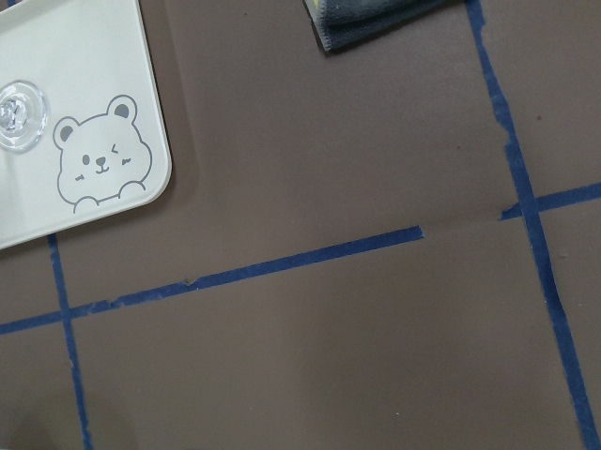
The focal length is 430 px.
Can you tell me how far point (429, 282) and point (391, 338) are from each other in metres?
0.050

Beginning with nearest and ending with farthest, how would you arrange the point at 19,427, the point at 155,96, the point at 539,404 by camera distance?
the point at 539,404 < the point at 155,96 < the point at 19,427

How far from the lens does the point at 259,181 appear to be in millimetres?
351

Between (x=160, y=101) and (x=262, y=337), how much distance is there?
0.727 feet

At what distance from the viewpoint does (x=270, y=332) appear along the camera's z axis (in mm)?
345

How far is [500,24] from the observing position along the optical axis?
30.5cm

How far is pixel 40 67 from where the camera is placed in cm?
41.7

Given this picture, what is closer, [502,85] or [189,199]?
[502,85]

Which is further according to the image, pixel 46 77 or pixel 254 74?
pixel 46 77

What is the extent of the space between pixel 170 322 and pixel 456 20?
1.075 feet

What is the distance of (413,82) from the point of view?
32.1cm

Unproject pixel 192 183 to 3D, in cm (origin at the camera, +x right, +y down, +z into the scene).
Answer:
(-9.3, -3.4, 36.8)

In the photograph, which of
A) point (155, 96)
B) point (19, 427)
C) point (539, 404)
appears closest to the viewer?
point (539, 404)

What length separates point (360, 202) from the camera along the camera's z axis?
1.077 ft

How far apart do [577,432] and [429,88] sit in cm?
25.5

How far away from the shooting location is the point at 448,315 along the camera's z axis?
0.309 meters

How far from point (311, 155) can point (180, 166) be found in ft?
0.379

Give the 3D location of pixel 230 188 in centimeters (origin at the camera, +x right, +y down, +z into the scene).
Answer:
(-5.9, -2.9, 35.8)

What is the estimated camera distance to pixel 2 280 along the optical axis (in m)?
0.424

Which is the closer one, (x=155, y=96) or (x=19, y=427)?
(x=155, y=96)

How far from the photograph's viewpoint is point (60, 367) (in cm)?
40.0

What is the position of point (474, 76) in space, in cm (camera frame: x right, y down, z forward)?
(12.3, -10.5, 30.9)

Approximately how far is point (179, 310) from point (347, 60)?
24.6 cm
